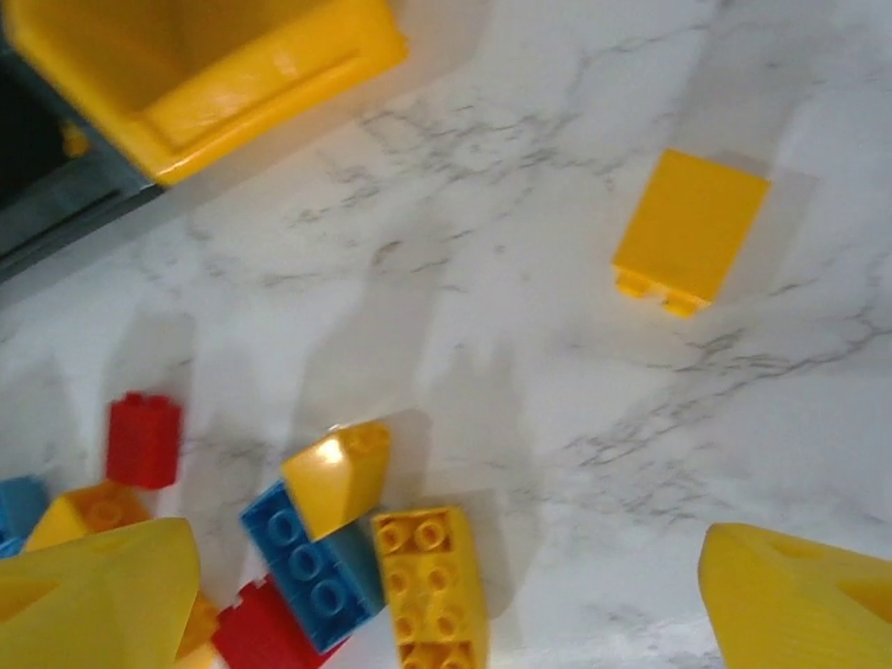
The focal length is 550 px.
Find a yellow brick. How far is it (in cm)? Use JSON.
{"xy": [336, 477], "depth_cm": 19.9}
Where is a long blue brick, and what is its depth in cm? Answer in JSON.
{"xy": [326, 579], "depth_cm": 21.2}
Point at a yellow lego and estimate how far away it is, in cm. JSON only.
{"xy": [698, 208], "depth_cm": 15.9}
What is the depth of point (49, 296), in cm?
29.7
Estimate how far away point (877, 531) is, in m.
0.17
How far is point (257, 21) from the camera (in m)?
0.25
